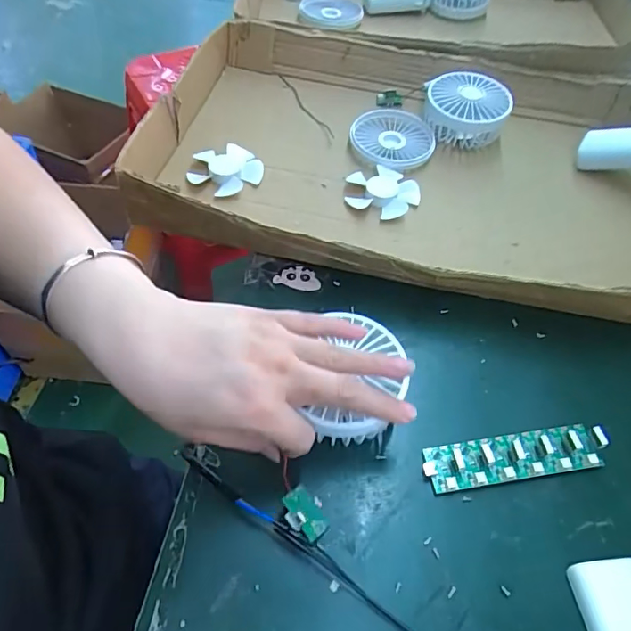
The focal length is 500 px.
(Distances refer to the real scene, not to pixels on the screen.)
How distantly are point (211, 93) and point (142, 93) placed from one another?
561 mm

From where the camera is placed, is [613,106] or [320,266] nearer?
[320,266]

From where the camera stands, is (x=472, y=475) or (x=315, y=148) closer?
(x=472, y=475)

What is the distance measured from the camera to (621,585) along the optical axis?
0.28 meters

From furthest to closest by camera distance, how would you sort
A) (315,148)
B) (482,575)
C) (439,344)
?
(315,148)
(439,344)
(482,575)

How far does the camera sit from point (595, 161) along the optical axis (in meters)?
0.51

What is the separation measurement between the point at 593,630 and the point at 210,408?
244 millimetres

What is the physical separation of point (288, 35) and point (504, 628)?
584 mm

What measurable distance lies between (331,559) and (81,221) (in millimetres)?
258

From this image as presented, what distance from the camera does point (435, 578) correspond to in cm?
29.4

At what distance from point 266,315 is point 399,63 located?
418mm

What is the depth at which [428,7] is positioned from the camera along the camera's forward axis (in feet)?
2.39

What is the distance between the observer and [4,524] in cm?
20.5

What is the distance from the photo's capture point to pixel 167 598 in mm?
283

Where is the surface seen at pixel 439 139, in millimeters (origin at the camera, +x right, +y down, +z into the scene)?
(134, -190, 539)

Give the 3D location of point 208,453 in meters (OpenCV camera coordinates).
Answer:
(-0.072, 0.092, 0.332)

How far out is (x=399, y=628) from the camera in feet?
0.92

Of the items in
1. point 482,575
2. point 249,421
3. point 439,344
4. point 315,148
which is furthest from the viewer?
point 315,148

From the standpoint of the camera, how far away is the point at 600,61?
1.916 feet

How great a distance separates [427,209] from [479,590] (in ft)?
1.08

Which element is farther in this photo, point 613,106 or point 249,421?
point 613,106

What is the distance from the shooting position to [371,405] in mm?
288

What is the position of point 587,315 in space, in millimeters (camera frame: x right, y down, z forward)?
(218, 0, 399)
